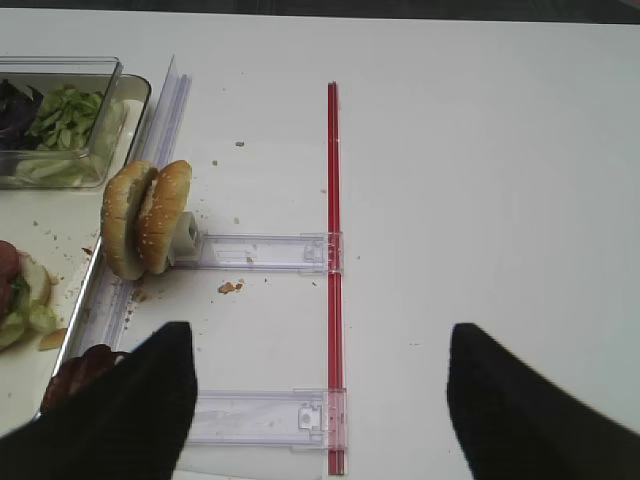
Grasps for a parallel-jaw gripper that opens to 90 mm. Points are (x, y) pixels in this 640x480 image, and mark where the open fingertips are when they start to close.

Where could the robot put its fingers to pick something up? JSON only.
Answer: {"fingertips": [[98, 211], [207, 217]]}

